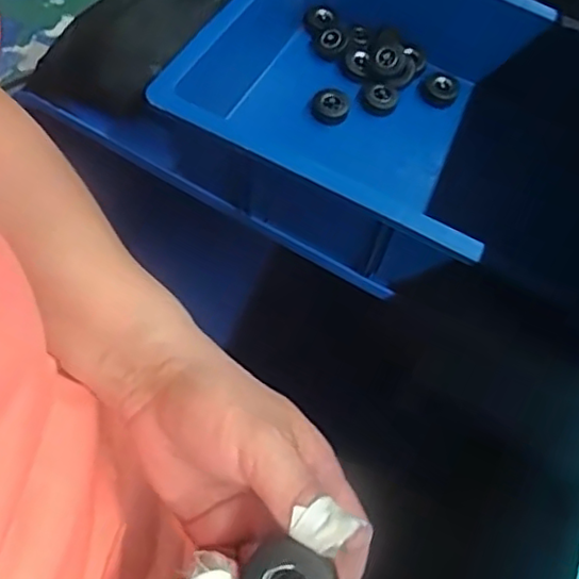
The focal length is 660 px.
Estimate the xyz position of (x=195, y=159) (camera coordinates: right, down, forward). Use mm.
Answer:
(-89, -124, 615)

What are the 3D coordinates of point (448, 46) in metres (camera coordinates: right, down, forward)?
(0.172, -0.264, 0.697)

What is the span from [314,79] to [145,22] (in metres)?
0.185

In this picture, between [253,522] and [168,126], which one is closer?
[253,522]

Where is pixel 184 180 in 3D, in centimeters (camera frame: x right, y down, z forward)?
(-9.9, -10.5, 61.8)

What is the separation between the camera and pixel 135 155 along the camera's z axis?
2.051ft

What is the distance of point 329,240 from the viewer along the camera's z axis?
23.25 inches

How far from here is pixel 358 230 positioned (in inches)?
22.68

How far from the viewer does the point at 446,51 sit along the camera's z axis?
0.703 m

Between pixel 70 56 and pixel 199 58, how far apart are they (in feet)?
0.481

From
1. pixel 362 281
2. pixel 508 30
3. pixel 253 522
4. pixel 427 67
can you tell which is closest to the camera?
pixel 253 522

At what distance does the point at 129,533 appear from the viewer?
0.331 meters

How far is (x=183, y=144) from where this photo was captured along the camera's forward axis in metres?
0.617

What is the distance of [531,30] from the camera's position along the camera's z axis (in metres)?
0.641

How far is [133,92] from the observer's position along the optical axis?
24.68 inches

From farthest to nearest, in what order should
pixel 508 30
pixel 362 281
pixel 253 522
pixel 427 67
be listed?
pixel 427 67
pixel 508 30
pixel 362 281
pixel 253 522

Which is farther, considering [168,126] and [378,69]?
[378,69]

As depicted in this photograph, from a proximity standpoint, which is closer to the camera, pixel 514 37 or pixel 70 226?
pixel 70 226

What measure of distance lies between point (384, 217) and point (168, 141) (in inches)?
9.47

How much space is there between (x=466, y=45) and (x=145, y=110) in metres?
0.344

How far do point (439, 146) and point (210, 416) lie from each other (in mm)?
492

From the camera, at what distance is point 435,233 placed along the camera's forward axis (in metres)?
0.493

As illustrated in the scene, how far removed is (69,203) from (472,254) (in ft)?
0.968
